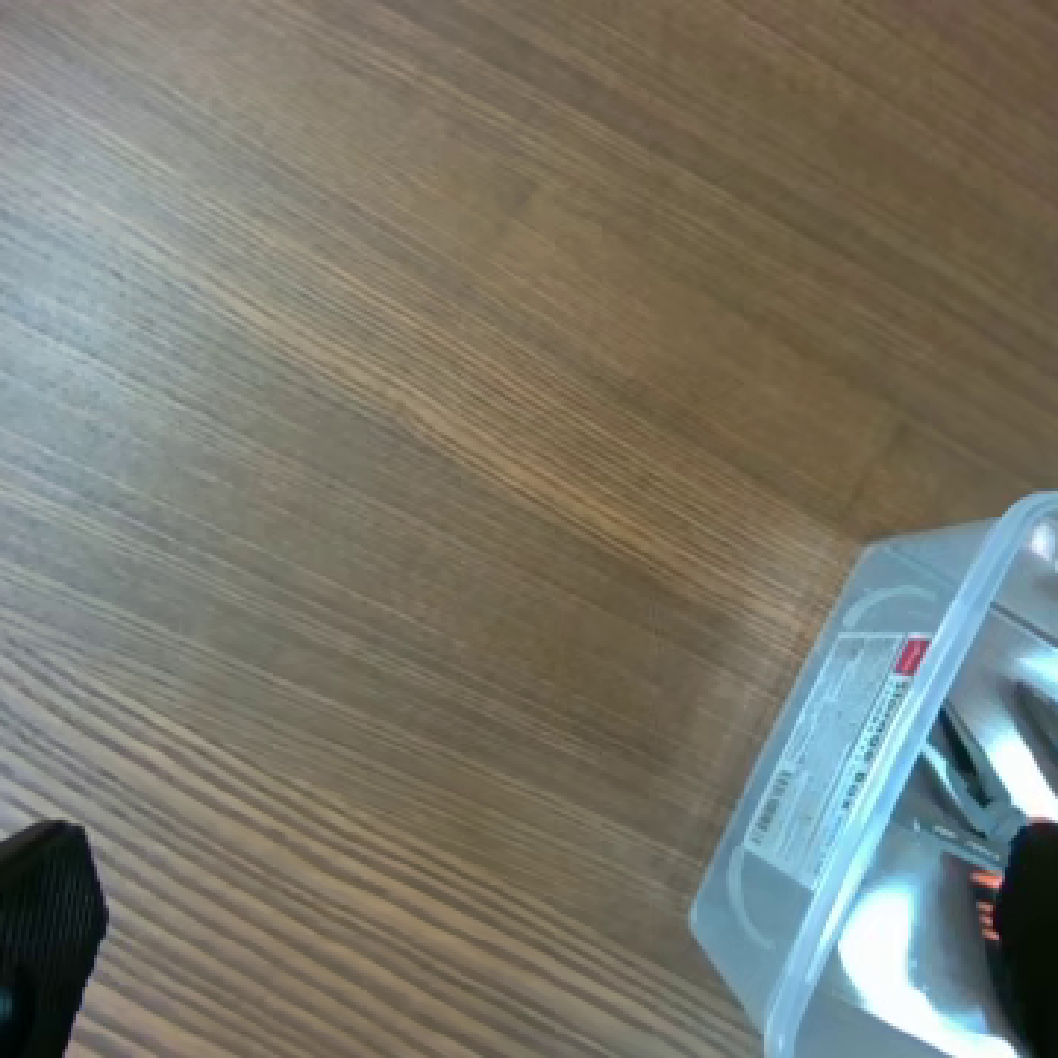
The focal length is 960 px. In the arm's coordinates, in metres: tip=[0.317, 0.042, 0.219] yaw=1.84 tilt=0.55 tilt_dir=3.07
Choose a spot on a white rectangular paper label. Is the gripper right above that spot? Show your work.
White rectangular paper label: at (871, 662)
Spot straight below the gripper: (411, 672)
Error right in the picture ~ 0.136 m
Error up in the picture ~ 0.006 m
Picture right, in the arm's axes = (cos(yaw), sin(yaw)) = (cos(1.84), sin(1.84)) = (-0.266, 0.964)
Picture up, in the arm's axes = (-sin(yaw), cos(yaw)) = (-0.964, -0.266)
Move = error right * picture right + error up * picture up = 0.136 * (-0.266, 0.964) + 0.006 * (-0.964, -0.266) = (-0.042, 0.130) m
Goal = tip + move = (0.317, 0.042) + (-0.042, 0.130) = (0.275, 0.172) m
Length of the move = sqrt((-0.042)**2 + 0.130**2) = 0.137 m
Lined up (within 0.02 m)? 0.137 >= 0.02, so no
